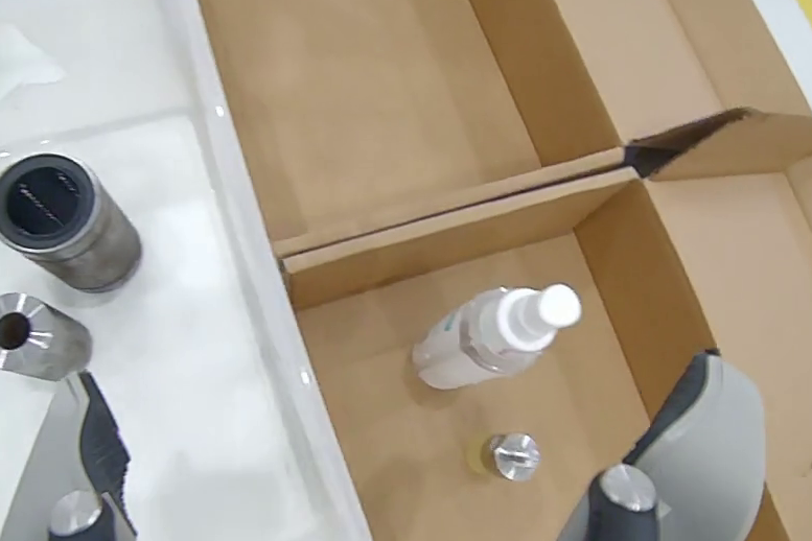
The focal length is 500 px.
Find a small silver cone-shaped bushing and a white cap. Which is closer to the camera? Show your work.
Small silver cone-shaped bushing: at (21, 335), depth ≈ 24.1 cm
White cap: at (555, 308), depth ≈ 17.9 cm
Comparison: 17.9 < 24.1
Closer: white cap
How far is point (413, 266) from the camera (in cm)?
29.7
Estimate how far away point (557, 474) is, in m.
0.308
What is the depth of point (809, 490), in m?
0.272
